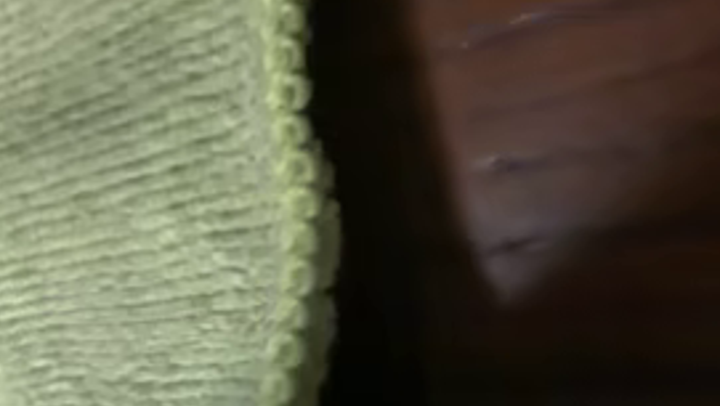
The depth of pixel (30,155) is 9.8 centimetres.
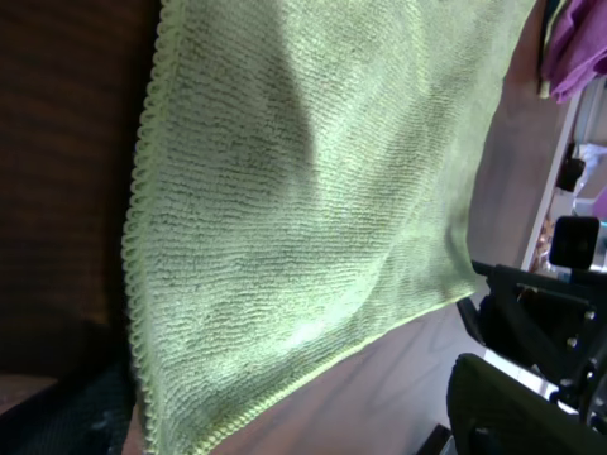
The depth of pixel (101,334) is 8.8 centimetres.
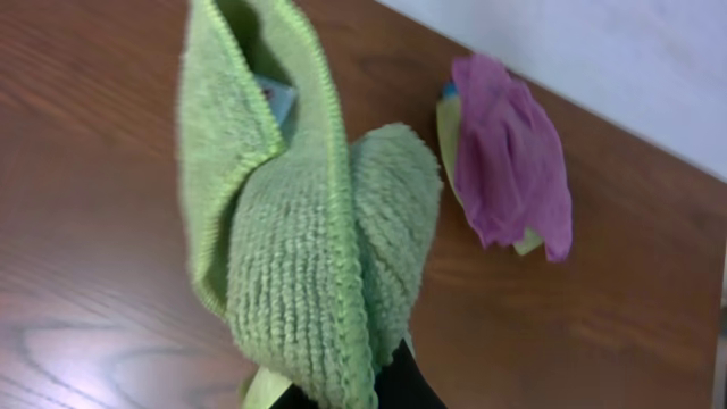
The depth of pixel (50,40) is 43.8 centimetres.
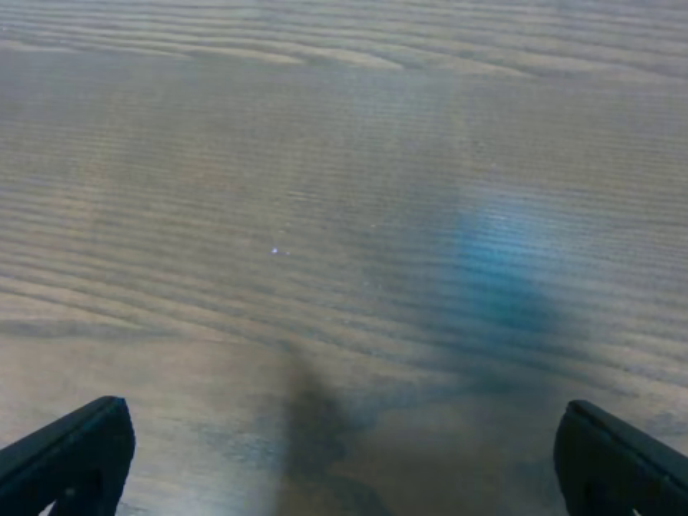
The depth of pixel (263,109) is 26.8 centimetres.
